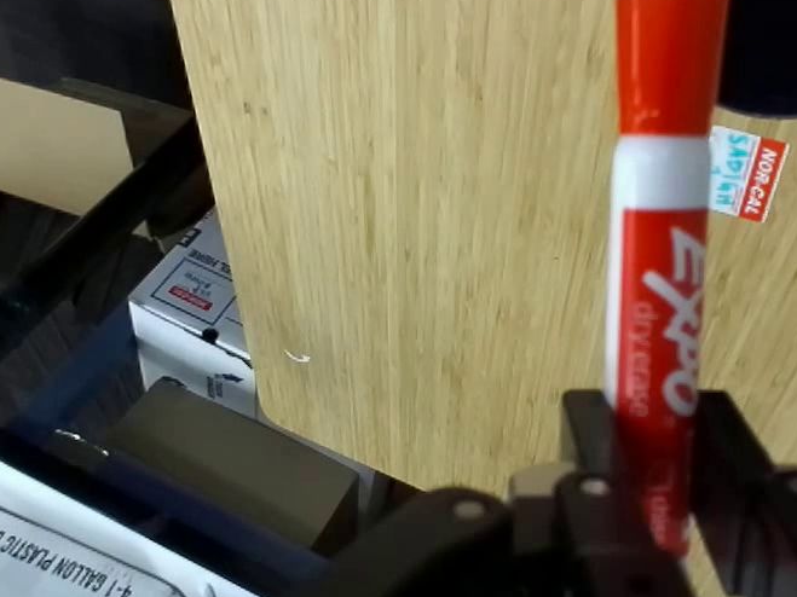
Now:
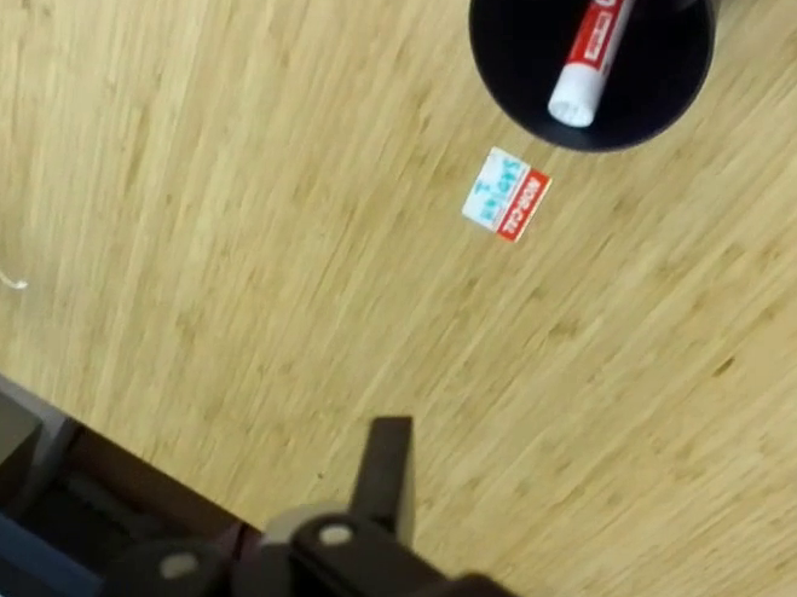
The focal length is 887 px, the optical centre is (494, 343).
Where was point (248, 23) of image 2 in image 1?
[436, 68]
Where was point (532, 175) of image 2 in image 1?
[765, 145]
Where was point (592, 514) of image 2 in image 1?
out of view
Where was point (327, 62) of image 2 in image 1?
[519, 84]
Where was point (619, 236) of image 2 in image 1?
out of view
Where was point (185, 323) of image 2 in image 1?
[450, 369]
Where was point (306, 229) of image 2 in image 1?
[539, 256]
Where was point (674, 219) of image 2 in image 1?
out of view
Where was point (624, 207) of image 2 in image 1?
out of view
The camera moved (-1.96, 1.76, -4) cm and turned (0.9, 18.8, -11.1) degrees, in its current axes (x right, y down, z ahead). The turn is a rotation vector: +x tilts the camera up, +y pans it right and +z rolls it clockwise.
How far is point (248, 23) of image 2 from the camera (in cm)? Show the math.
Same point in image 1: (436, 68)
Lens distortion: small
With the camera's turn undone = (436, 68) rotated by (-0.9, -18.8, 11.1) degrees = (188, 29)
Disparity in x = 188 - 248 = -60 px
Pixels from centre = 188 - 494 = -306 px
Depth = (focal length * move right - pixels from centre * move ahead) / disparity = (887 * (-1.96) - (-306) * (-4)) / (-60) = (-1738.52 - 1224) / (-60) = -2962.52 / (-60) = 49.4 cm
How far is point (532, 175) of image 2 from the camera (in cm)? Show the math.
Same point in image 1: (765, 145)
Lens distortion: small
With the camera's turn undone = (765, 145) rotated by (-0.9, -18.8, 11.1) degrees = (497, 194)
Disparity in x = 497 - 532 = -35 px
Pixels from centre = 497 - 494 = 3 px
Depth = (focal length * move right - pixels from centre * move ahead) / disparity = (887 * (-1.96) - 3 * (-4)) / (-35) = (-1738.52 - (-12)) / (-35) = -1726.52 / (-35) = 49.3 cm
